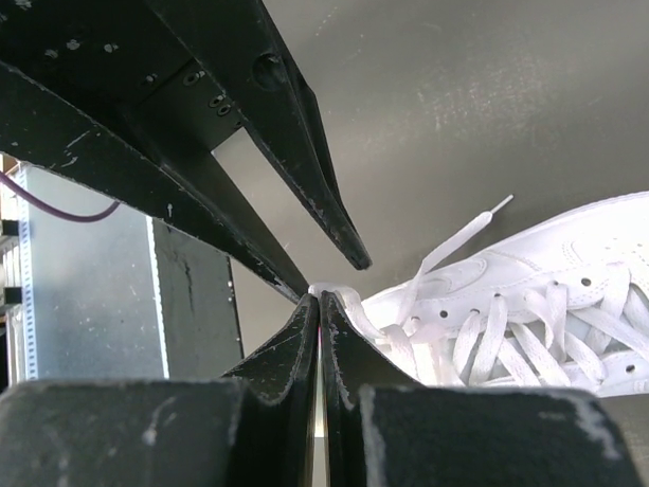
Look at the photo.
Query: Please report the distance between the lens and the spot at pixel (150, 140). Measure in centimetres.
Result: I'd estimate 11.1 centimetres.
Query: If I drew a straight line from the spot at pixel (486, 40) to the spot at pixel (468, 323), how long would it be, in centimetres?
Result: approx 20.9 centimetres
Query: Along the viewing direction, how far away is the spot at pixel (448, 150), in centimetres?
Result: I'd estimate 29.8 centimetres.
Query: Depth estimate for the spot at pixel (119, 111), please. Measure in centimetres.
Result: I'd estimate 10.7 centimetres.
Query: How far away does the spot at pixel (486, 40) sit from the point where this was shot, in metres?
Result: The camera is 0.285 metres from the spot at pixel (486, 40).
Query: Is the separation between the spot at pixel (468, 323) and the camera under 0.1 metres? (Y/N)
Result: N.
